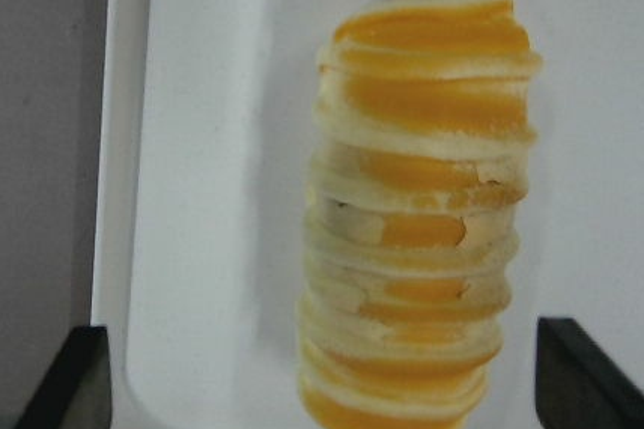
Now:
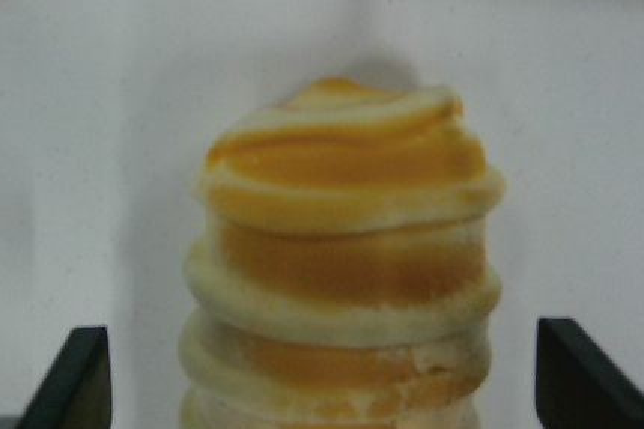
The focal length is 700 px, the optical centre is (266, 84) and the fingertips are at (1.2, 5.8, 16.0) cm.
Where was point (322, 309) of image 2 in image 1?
[418, 132]
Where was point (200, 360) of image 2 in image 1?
[326, 176]
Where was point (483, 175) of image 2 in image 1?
[528, 50]
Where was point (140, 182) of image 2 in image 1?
[272, 65]
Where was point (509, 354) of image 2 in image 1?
[540, 197]
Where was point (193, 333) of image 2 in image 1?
[319, 160]
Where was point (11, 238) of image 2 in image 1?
[175, 104]
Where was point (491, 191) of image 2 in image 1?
[533, 61]
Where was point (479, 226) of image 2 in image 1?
[523, 87]
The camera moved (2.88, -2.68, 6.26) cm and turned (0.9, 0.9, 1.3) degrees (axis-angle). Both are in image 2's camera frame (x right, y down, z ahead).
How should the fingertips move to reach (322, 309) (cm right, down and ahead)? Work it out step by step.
Same point in image 1: (418, 132)
Lens distortion: small
With the camera's turn undone = (418, 132) rotated by (-0.9, -0.9, -1.3) degrees = (408, 140)
Shift in y = 140 - 309 = -169 px
Pixels from centre = 140 - 84 = 56 px
Depth = (focal length * move down - pixels from centre * move ahead) / shift = (700 * (-2.68) - 56 * 6.26) / (-169) = (-1876 - 350.56) / (-169) = -2226.56 / (-169) = 13.2 cm
Right of the camera = (x - centre x) * depth / focal length = (322 - 266) * 13.2 / 700 = 1.1 cm
Down from the camera = (y - centre y) * depth / focal length = (309 - 84) * 13.2 / 700 = 4.2 cm
Offset = (right, down, depth) - fingertips = (1.1, 4.2, 13.2) - (1.2, 5.8, 16.0) = (-0.1, -1.6, -2.8) cm
Between the fingers? no
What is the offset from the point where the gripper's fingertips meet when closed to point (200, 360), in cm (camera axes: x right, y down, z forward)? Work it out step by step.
Same point in image 1: (326, 176)
Lens distortion: small
With the camera's turn undone = (326, 176) rotated by (-0.9, -0.9, -1.3) degrees = (317, 186)
Shift in y = 186 - 360 = -174 px
Pixels from centre = 186 - 84 = 102 px
Depth = (focal length * move down - pixels from centre * move ahead) / shift = (700 * (-2.68) - 102 * 6.26) / (-174) = (-1876 - 638.52) / (-174) = -2514.52 / (-174) = 14.5 cm
Right of the camera = (x - centre x) * depth / focal length = (200 - 266) * 14.5 / 700 = -1.4 cm
Down from the camera = (y - centre y) * depth / focal length = (360 - 84) * 14.5 / 700 = 5.7 cm
Offset = (right, down, depth) - fingertips = (-1.4, 5.7, 14.5) - (1.2, 5.8, 16.0) = (-2.6, -0.1, -1.5) cm
Between the fingers? maybe
